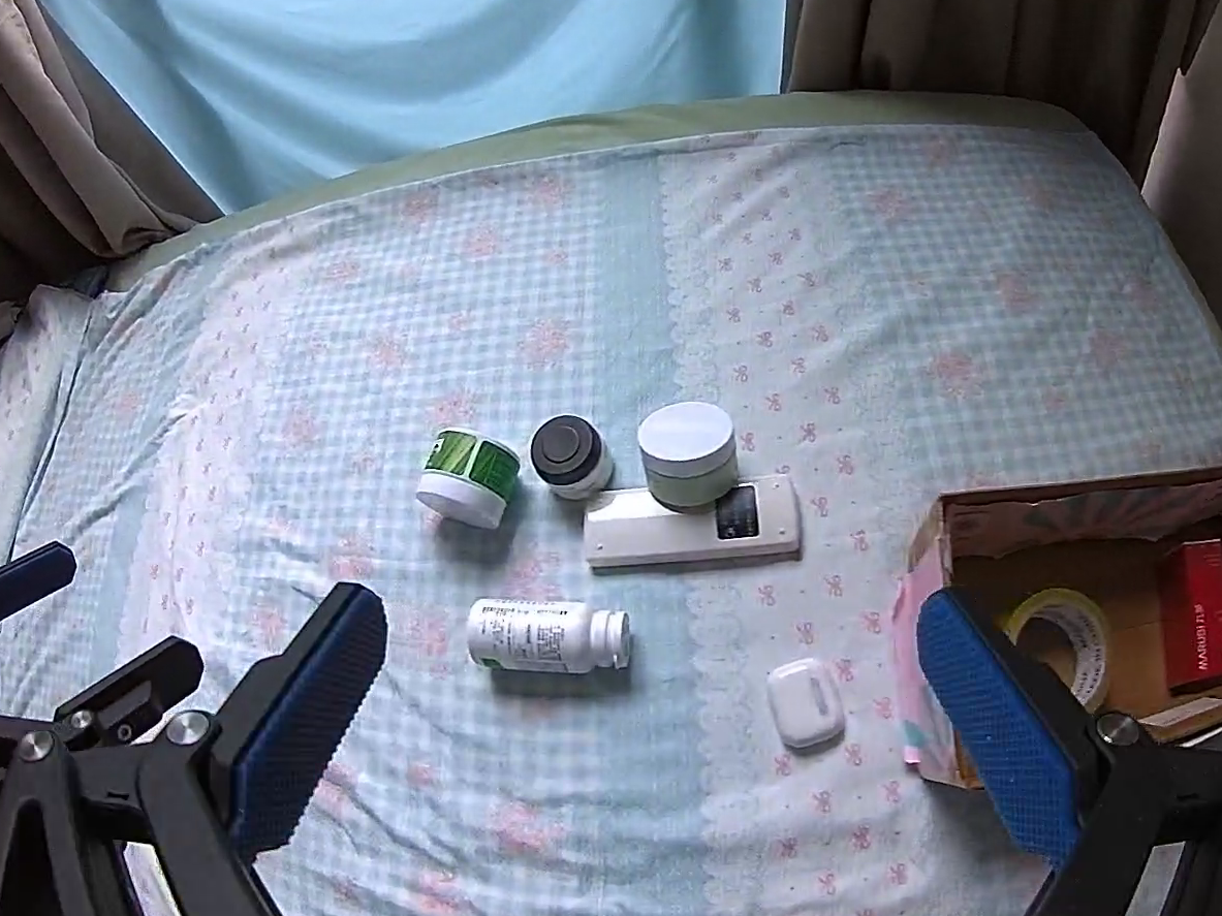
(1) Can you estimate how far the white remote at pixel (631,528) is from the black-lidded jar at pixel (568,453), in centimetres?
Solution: Approximately 7.0cm.
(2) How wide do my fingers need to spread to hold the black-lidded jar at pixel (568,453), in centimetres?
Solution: Best guess: 5.3cm.
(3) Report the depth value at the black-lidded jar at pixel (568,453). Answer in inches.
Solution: Roughly 18.0in.
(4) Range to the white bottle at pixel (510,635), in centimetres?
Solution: The depth is 39.1cm.
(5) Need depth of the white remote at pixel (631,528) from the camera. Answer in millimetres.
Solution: I'd say 451mm.
